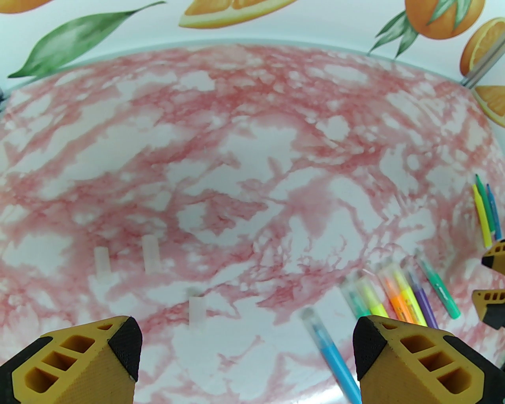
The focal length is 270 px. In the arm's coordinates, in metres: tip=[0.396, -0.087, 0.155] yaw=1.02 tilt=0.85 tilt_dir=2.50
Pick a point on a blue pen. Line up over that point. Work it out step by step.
Blue pen: at (311, 318)
Going straight down, the gripper lands at: (215, 313)
Gap right in the picture ≈ 0.093 m
Gap up in the picture ≈ -0.010 m
Picture right, in the arm's axes = (cos(yaw), sin(yaw)) = (cos(1.02), sin(1.02)) = (0.523, 0.852)
Picture up, in the arm's axes = (-sin(yaw), cos(yaw)) = (-0.852, 0.523)
Move = gap right × picture right + gap up × picture up = 0.093 × (0.523, 0.852) + (-0.010) × (-0.852, 0.523) = (0.057, 0.074) m
Target = tip + move = (0.396, -0.087) + (0.057, 0.074) = (0.453, -0.013) m
Length of the move = √(0.057² + 0.074²) = 0.093 m
Lined up before the move (within 0.02 m)? 0.093 ≥ 0.02, so no
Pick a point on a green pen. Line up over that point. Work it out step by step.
Green pen: at (434, 278)
Going straight down, the gripper lands at: (215, 313)
Gap right in the picture ≈ 0.274 m
Gap up in the picture ≈ 0.013 m
Picture right, in the arm's axes = (cos(yaw), sin(yaw)) = (cos(1.02), sin(1.02)) = (0.523, 0.852)
Picture up, in the arm's axes = (-sin(yaw), cos(yaw)) = (-0.852, 0.523)
Move = gap right × picture right + gap up × picture up = 0.274 × (0.523, 0.852) + 0.013 × (-0.852, 0.523) = (0.132, 0.240) m
Target = tip + move = (0.396, -0.087) + (0.132, 0.240) = (0.528, 0.153) m
Length of the move = √(0.132² + 0.240²) = 0.274 m
Lined up before the move (within 0.02 m)? 0.274 ≥ 0.02, so no
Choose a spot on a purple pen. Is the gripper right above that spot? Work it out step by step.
Purple pen: at (412, 278)
Going straight down, the gripper lands at: (215, 313)
Gap right in the picture ≈ 0.234 m
Gap up in the picture ≈ 0.019 m
Picture right, in the arm's axes = (cos(yaw), sin(yaw)) = (cos(1.02), sin(1.02)) = (0.523, 0.852)
Picture up, in the arm's axes = (-sin(yaw), cos(yaw)) = (-0.852, 0.523)
Move = gap right × picture right + gap up × picture up = 0.234 × (0.523, 0.852) + 0.019 × (-0.852, 0.523) = (0.106, 0.209) m
Target = tip + move = (0.396, -0.087) + (0.106, 0.209) = (0.502, 0.122) m
Length of the move = √(0.106² + 0.209²) = 0.234 m
Lined up (within 0.02 m)? 0.234 ≥ 0.02, so no
